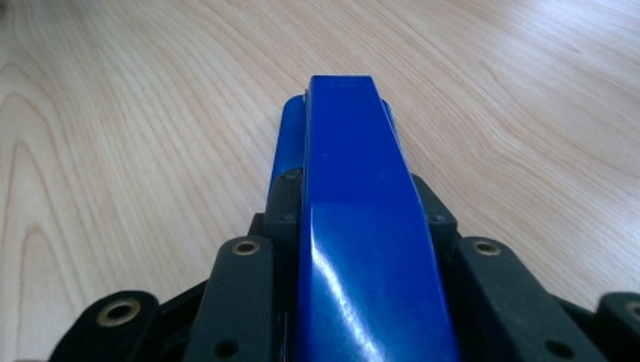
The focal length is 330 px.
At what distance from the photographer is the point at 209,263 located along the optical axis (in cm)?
11.5

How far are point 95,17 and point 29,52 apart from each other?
44 mm

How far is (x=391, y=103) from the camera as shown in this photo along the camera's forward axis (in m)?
0.165

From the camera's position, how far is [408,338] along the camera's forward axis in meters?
0.052

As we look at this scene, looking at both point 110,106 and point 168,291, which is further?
point 110,106

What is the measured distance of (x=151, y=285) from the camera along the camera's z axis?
110 millimetres

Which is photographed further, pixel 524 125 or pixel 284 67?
pixel 284 67

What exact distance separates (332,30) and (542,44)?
0.128 meters

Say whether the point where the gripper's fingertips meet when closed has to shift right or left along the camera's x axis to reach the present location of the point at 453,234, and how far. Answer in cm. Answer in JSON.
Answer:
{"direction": "right", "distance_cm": 2.0}

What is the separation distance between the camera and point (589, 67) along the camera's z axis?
18.5 centimetres

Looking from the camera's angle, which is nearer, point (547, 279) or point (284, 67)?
point (547, 279)

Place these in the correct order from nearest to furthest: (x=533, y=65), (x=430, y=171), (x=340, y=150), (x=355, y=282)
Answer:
(x=355, y=282)
(x=340, y=150)
(x=430, y=171)
(x=533, y=65)

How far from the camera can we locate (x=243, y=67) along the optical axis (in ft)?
0.590

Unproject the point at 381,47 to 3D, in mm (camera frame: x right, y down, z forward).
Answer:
(36, -78, 193)

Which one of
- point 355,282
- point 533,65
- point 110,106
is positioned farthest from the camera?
point 533,65

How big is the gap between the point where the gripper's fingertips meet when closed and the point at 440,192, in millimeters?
46

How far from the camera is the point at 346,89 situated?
0.336ft

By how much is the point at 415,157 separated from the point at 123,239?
121 millimetres

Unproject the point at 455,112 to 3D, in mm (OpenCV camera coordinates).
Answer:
(67, -34, 162)

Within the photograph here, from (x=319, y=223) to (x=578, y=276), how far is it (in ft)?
0.351

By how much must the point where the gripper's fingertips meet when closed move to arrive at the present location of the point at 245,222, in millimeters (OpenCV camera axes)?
(-37, 9, 12)

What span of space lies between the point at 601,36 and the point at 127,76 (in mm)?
282

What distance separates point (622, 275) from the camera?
0.115 m

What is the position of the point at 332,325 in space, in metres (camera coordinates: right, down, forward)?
(0.002, 0.023, 0.053)

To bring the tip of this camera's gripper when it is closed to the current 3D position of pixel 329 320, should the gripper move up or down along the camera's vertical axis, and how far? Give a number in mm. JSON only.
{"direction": "down", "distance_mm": 16}

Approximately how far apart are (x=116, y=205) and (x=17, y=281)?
0.038 meters

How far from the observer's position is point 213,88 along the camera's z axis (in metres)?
0.169
